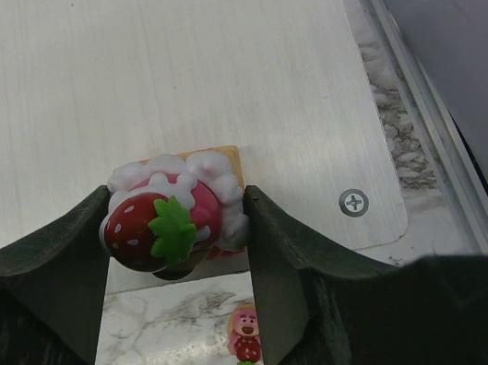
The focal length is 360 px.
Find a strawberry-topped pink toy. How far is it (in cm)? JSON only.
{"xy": [175, 208], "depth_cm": 10.7}
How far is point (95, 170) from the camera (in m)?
0.17
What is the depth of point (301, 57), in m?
0.17
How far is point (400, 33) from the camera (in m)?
0.52
